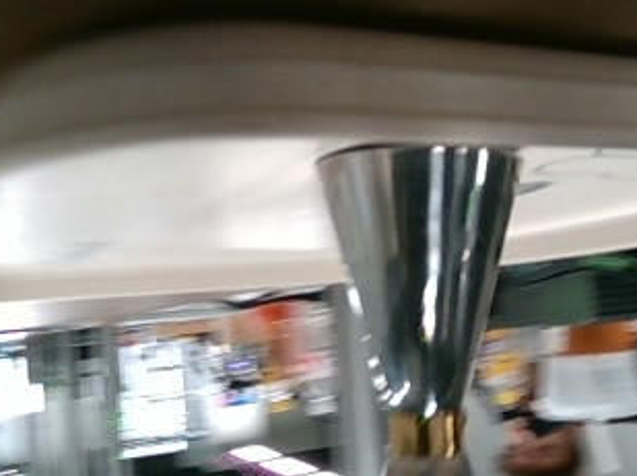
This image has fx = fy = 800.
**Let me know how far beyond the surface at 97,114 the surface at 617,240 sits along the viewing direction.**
22.0 centimeters.

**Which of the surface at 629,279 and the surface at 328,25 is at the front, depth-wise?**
The surface at 328,25.

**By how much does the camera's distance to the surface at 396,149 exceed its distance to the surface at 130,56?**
3.7 centimeters.

